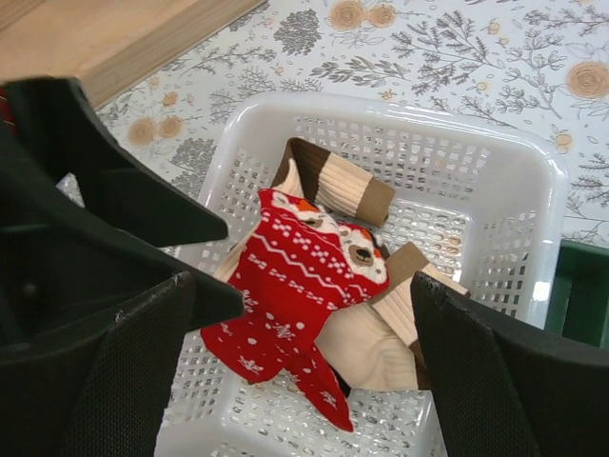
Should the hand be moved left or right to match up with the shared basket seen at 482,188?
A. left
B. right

B. right

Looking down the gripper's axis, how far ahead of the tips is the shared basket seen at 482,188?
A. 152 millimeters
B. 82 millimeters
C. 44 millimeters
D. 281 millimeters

A. 152 millimeters

